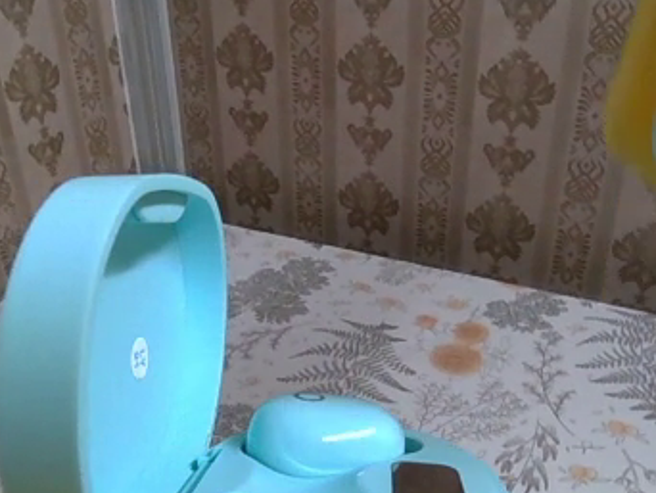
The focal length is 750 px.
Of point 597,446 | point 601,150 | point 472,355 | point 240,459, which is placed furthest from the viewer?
point 601,150

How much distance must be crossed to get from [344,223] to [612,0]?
34.2cm

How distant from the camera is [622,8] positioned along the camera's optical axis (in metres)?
0.615

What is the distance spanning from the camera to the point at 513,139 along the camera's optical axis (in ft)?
2.292

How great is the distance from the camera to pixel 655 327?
2.033 ft

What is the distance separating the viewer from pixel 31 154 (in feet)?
2.394

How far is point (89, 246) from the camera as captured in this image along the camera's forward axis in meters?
0.071

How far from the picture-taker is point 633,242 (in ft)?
2.249

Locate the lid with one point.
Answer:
(94, 375)

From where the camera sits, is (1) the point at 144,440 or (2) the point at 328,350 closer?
(1) the point at 144,440

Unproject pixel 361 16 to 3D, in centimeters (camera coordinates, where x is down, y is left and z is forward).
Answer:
(-21.3, -3.1, 71.6)

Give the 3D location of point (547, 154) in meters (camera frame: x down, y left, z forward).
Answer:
(-0.083, -0.200, 0.690)

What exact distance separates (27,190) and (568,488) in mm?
560

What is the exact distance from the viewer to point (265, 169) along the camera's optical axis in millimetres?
840

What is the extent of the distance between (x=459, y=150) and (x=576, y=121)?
0.111m

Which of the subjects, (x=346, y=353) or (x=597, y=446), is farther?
(x=346, y=353)

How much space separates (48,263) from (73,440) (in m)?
0.017

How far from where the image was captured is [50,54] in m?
0.730
